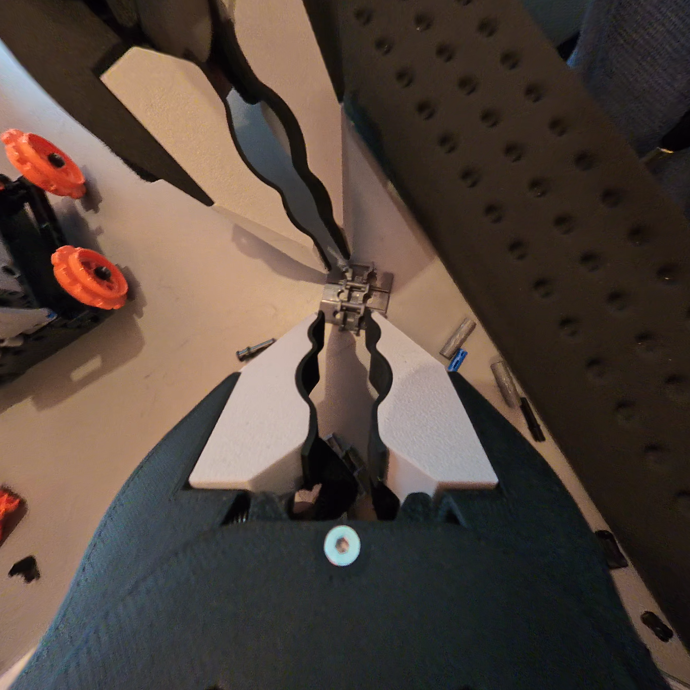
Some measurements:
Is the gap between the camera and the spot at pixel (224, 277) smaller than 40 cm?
yes

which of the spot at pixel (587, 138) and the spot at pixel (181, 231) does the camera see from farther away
the spot at pixel (181, 231)

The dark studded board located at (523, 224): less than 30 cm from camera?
yes

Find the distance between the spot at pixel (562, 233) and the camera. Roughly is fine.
roughly 14 cm

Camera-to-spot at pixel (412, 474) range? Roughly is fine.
roughly 7 cm

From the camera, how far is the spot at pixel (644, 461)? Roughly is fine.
roughly 13 cm

